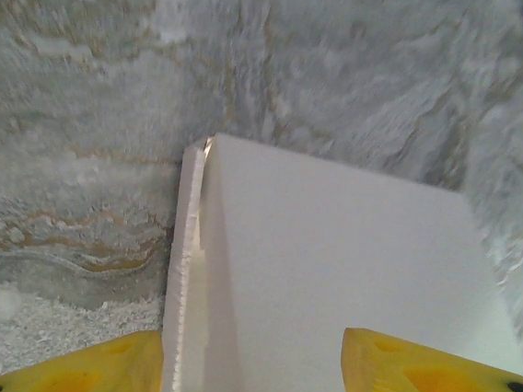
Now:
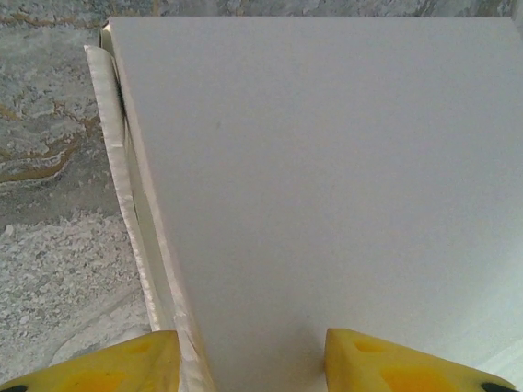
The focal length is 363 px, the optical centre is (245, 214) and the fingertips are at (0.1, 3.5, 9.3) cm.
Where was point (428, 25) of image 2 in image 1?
[408, 185]
